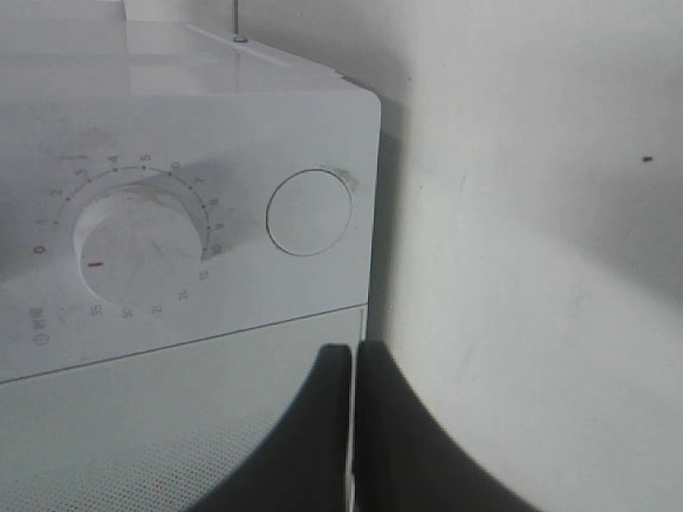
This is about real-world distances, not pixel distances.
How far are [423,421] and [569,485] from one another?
0.117m

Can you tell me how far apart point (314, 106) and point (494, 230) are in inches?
3.01

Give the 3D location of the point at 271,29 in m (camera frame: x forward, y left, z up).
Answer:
(0.365, 0.044, 0.142)

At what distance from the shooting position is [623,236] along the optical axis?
0.489 ft

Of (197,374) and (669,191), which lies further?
(197,374)

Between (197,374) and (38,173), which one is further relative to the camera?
(197,374)

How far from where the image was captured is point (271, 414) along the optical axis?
0.256 m

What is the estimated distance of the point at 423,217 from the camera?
234 mm

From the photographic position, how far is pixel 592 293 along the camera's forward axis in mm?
161

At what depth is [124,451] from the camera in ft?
0.758

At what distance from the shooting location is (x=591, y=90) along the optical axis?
0.152m

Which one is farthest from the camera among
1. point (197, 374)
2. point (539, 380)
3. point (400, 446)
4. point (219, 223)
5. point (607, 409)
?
point (197, 374)

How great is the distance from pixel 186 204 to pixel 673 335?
148 millimetres

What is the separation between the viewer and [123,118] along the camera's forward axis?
180mm

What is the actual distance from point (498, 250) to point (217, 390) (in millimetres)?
124

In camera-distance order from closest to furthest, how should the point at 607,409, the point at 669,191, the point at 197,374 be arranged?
the point at 669,191 → the point at 607,409 → the point at 197,374

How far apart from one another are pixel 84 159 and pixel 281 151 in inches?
2.50

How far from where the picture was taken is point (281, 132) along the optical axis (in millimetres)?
204

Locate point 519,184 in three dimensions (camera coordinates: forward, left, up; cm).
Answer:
(18.1, -5.5, 2.2)

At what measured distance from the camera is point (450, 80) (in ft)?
0.676

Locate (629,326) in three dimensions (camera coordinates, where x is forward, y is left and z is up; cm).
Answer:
(15.2, -7.4, -1.8)

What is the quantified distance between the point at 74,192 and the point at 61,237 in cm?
1.5

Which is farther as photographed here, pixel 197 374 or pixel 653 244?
pixel 197 374
